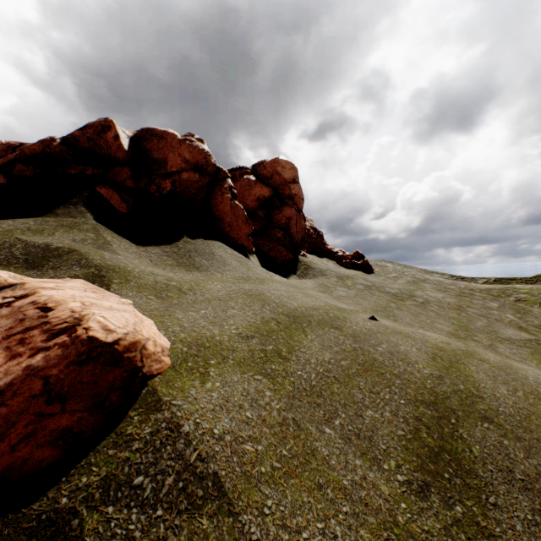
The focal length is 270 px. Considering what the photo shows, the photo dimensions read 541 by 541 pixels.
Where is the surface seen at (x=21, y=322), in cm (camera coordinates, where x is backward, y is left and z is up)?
(-365, 336, -70)

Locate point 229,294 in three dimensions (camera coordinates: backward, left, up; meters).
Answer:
(-7.39, 1.12, -0.66)

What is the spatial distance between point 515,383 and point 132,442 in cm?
859

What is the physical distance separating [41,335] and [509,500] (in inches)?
273

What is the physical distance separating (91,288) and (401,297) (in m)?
16.2

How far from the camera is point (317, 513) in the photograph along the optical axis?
9.73 ft

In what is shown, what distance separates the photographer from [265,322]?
6.25m

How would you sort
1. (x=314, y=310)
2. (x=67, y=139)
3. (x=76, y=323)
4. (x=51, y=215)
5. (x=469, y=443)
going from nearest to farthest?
(x=76, y=323), (x=469, y=443), (x=314, y=310), (x=51, y=215), (x=67, y=139)

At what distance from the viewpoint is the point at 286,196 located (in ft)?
73.7

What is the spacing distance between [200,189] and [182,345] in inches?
414

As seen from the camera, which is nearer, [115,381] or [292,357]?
[115,381]

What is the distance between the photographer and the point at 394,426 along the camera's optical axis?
4.54 metres

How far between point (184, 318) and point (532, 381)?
908 cm

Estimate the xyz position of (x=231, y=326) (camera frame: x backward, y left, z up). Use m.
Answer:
(-5.66, 0.82, -1.18)

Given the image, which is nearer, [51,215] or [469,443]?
[469,443]

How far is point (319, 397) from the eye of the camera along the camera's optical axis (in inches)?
181

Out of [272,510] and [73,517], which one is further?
[272,510]

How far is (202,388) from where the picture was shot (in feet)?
12.2

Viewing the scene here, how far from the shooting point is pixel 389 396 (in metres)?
5.11

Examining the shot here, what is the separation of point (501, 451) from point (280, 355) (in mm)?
4159

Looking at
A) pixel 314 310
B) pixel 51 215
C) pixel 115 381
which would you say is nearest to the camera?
pixel 115 381

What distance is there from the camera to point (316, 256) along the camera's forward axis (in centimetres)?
2355

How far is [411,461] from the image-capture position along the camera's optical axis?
13.4ft
